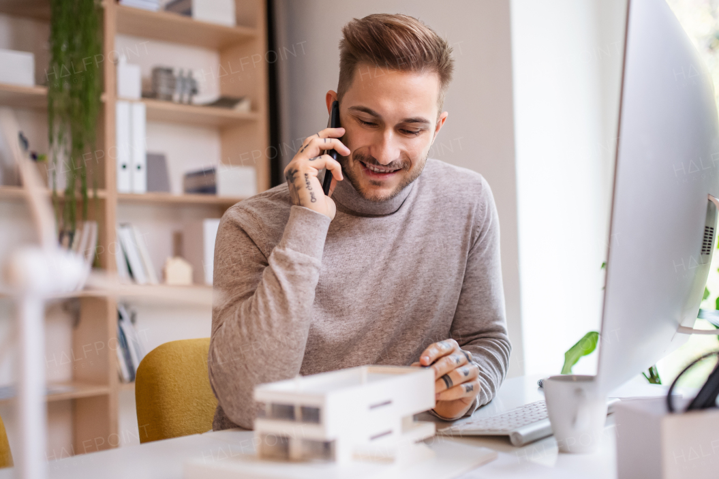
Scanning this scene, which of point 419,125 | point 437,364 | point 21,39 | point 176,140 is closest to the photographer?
point 437,364

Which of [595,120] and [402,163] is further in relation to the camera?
[595,120]

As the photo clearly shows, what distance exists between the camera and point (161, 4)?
2.77 m

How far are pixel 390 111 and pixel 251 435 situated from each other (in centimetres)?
62

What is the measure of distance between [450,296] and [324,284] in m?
0.28

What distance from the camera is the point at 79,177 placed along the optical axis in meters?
2.27

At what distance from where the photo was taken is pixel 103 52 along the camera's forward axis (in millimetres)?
2325

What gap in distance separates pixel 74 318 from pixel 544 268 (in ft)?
6.06

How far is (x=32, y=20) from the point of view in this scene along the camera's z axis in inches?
93.5

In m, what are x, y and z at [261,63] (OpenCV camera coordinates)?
(-0.46, -0.83, 2.79)

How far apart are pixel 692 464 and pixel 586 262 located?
69.2 inches

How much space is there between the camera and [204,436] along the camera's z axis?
0.91 meters

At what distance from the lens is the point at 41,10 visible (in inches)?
90.9

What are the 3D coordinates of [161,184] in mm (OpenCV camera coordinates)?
(-854, -236, 2586)

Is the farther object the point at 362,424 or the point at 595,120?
the point at 595,120

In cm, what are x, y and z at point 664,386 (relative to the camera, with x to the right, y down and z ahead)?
(60, 29, 121)

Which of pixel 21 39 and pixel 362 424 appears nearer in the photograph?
pixel 362 424

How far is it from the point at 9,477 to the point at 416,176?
2.88ft

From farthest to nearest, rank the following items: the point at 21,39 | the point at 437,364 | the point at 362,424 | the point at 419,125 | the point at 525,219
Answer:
the point at 21,39 > the point at 525,219 > the point at 419,125 > the point at 437,364 > the point at 362,424

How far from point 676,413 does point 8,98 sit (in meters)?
2.40

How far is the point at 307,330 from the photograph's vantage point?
976 millimetres

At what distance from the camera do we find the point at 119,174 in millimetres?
2376

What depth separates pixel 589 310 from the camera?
224 cm
